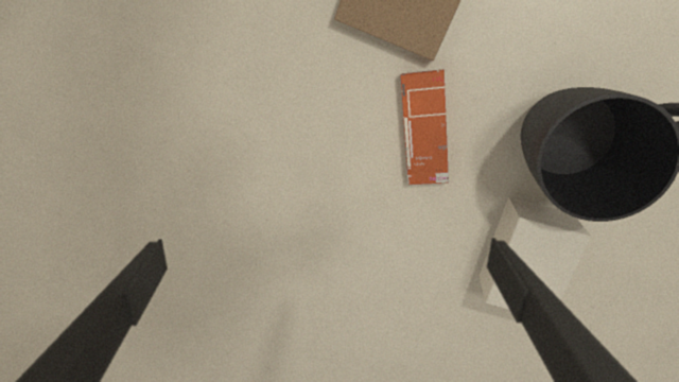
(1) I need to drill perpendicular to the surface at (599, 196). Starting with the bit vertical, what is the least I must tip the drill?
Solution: approximately 87 degrees
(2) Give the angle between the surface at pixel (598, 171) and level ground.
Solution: approximately 82 degrees
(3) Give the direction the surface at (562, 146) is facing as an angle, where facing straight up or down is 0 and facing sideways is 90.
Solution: approximately 0 degrees
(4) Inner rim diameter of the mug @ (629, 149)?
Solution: approximately 3 inches
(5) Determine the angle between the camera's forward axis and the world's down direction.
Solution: approximately 22 degrees
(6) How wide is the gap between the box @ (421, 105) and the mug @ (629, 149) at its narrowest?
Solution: approximately 2 inches
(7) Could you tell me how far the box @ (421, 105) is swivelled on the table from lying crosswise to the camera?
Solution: approximately 83 degrees
